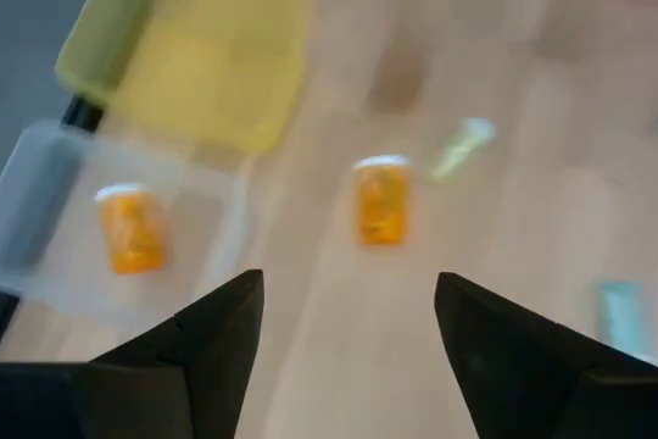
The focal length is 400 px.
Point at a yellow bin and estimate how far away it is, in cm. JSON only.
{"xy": [191, 65], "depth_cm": 38.0}
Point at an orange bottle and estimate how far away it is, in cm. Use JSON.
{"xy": [132, 217], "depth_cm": 31.5}
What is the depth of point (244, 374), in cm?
8.8
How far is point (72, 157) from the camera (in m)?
0.348
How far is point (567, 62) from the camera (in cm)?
37.3
